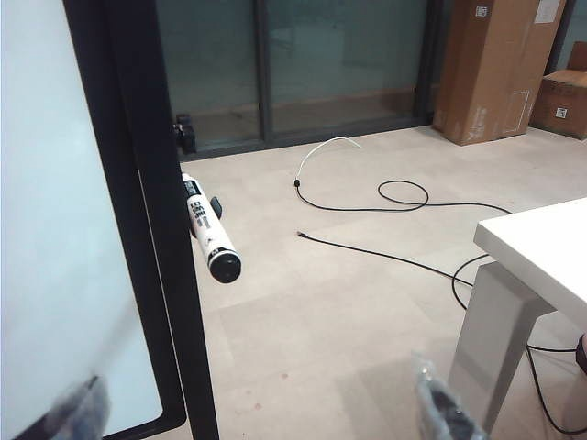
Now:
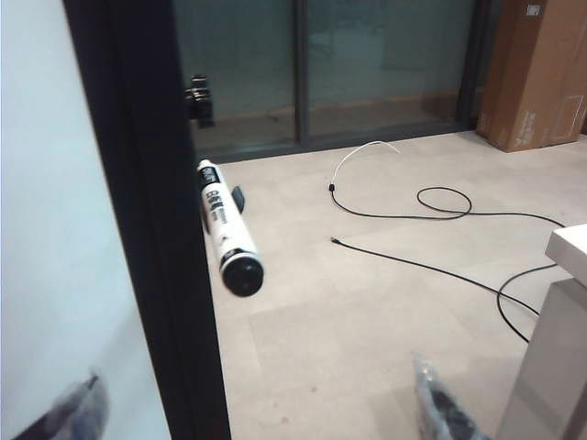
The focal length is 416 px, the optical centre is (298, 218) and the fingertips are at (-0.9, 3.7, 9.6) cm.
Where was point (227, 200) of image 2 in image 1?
[207, 208]
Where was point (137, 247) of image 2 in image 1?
[135, 249]
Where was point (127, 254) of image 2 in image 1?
[126, 255]
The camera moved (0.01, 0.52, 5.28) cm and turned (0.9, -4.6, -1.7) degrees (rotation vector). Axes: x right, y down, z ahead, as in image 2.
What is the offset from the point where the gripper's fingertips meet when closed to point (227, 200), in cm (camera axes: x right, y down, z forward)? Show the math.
In image 1: (207, 208)
Lens distortion: small
Without the rotation = (207, 208) rotated by (-0.9, 4.6, 1.7) degrees = (242, 212)
Disparity in x = 242 - 227 = 15 px
Pixels from centre = 242 - 298 = -56 px
Depth = (focal length * move right - pixels from centre * move ahead) / disparity = (416 * 0.01 - (-56) * 5.28) / 15 = (4.16 - (-295.68)) / 15 = 299.84 / 15 = 20.0 cm
Right of the camera = (x - centre x) * depth / focal length = (227 - 298) * 20.0 / 416 = -3.4 cm
Down from the camera = (y - centre y) * depth / focal length = (200 - 218) * 20.0 / 416 = -0.9 cm
Offset = (right, down, depth) - fingertips = (-3.4, -0.9, 20.0) - (-0.9, 3.7, 9.6) = (-2.5, -4.6, 10.4) cm
Between the fingers? no
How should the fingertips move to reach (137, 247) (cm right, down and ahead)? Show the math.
In image 1: (135, 249)
Lens distortion: small
Without the rotation = (135, 249) rotated by (-0.9, 4.6, 1.7) degrees = (171, 250)
Disparity in x = 171 - 137 = 34 px
Pixels from centre = 171 - 298 = -127 px
Depth = (focal length * move right - pixels from centre * move ahead) / disparity = (416 * 0.01 - (-127) * 5.28) / 34 = (4.16 - (-670.56)) / 34 = 674.72 / 34 = 19.8 cm
Right of the camera = (x - centre x) * depth / focal length = (137 - 298) * 19.8 / 416 = -7.7 cm
Down from the camera = (y - centre y) * depth / focal length = (247 - 218) * 19.8 / 416 = 1.4 cm
Offset = (right, down, depth) - fingertips = (-7.7, 1.4, 19.8) - (-0.9, 3.7, 9.6) = (-6.8, -2.3, 10.2) cm
Between the fingers? no
